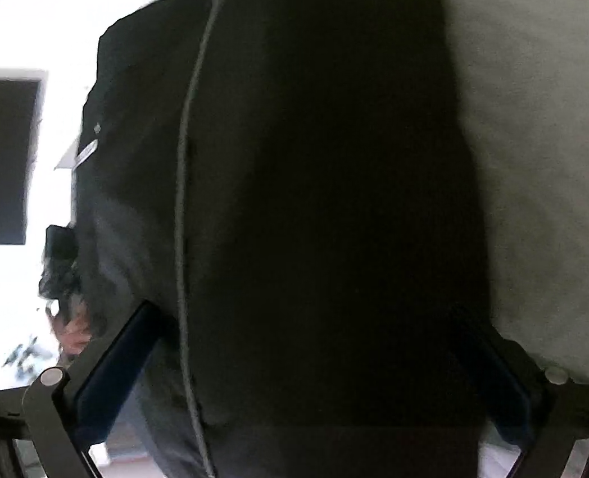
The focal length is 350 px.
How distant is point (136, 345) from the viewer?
107 mm

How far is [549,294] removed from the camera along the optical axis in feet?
0.241

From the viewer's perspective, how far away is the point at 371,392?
0.289 feet

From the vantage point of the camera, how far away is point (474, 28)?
0.083 meters

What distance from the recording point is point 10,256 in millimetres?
1536

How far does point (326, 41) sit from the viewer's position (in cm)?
9.6

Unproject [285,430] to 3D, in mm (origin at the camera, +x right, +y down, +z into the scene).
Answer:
(-3, 55, 90)

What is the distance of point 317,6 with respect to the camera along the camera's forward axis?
9.6 cm

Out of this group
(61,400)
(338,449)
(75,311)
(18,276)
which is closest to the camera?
(61,400)

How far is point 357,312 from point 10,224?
217.1cm

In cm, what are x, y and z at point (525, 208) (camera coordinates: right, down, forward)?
(6.2, -0.7, 8.0)

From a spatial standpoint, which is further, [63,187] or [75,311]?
[63,187]

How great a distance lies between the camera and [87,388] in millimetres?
69

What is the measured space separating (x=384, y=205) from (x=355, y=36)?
0.055 meters

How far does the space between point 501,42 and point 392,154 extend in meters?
0.049

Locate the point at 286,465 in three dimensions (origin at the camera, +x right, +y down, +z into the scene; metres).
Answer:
(-0.003, 0.068, 0.089)

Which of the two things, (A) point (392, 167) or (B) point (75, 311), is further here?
(B) point (75, 311)

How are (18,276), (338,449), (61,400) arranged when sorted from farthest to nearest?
1. (18,276)
2. (338,449)
3. (61,400)

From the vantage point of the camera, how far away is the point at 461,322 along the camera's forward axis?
0.087 m

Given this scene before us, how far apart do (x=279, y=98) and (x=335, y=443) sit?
0.330 feet

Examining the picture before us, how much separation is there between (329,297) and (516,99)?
0.248 ft

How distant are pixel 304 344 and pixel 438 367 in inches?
1.53
